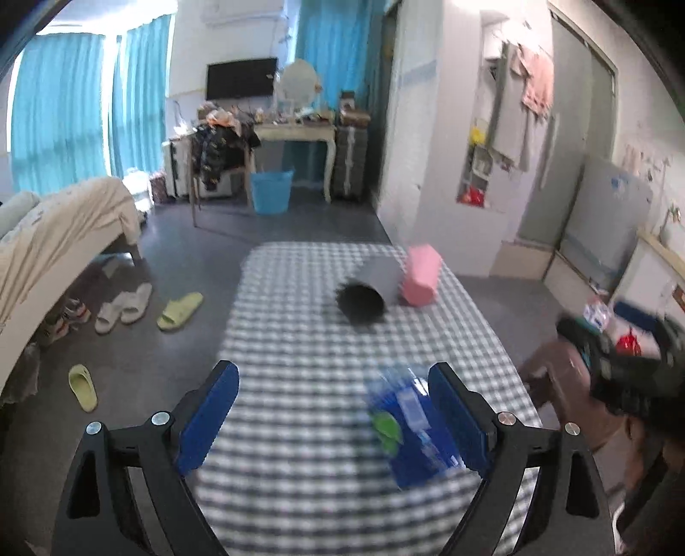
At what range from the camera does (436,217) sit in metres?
1.235

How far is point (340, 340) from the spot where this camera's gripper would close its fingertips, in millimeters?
205

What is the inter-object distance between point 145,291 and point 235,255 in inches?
22.04

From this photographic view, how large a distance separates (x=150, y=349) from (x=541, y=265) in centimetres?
234.5

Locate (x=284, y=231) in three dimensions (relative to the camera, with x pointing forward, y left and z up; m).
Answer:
(1.748, 0.326, 0.419)

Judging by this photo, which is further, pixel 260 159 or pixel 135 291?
pixel 260 159

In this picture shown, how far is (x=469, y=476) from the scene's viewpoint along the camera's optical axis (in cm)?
19.0

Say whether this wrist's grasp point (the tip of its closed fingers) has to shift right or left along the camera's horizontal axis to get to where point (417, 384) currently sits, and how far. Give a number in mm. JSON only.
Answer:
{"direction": "right", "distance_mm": 73}

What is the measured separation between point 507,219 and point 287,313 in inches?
57.03

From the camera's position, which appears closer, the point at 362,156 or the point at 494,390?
the point at 494,390

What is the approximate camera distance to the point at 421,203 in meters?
1.193

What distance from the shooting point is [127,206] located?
1096 millimetres

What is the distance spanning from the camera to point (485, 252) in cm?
136.8

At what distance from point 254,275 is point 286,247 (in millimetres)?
108

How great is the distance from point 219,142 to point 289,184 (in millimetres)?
685

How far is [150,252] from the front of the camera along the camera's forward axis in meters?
1.428

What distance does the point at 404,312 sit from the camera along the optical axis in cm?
38.5

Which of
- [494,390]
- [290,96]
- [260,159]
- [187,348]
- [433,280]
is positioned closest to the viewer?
[494,390]

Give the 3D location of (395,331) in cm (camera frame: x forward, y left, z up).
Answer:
(35.3, -8.7, -5.4)

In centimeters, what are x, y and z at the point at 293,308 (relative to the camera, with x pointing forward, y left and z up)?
(37.5, 5.6, -2.3)

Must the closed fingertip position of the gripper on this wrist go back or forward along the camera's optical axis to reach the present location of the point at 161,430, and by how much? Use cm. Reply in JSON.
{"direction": "back", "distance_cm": 7.2}

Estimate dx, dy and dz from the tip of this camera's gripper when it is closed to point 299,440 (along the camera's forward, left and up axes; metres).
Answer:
(0.094, 0.032, -0.108)

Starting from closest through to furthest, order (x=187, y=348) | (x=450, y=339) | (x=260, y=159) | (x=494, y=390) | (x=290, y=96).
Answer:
1. (x=494, y=390)
2. (x=450, y=339)
3. (x=187, y=348)
4. (x=290, y=96)
5. (x=260, y=159)

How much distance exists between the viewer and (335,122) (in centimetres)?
200.9

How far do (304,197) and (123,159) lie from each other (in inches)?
99.62

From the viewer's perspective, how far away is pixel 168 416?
0.214 feet
